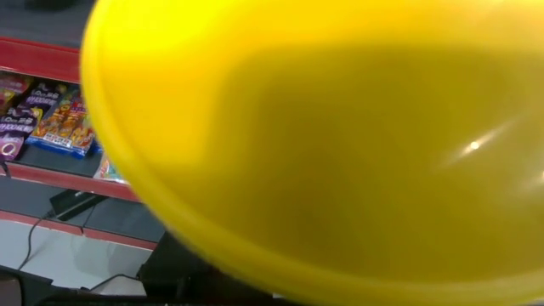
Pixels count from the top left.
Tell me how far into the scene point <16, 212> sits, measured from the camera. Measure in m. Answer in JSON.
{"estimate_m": 1.051}
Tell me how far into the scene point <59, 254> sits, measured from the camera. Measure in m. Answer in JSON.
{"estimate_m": 1.084}
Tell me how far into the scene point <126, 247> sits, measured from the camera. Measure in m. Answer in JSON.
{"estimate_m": 1.096}
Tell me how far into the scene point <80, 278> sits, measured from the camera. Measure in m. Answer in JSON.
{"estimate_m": 1.053}
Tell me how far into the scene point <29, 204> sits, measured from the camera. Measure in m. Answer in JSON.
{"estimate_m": 1.061}
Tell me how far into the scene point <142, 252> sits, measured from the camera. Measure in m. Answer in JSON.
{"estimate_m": 1.090}
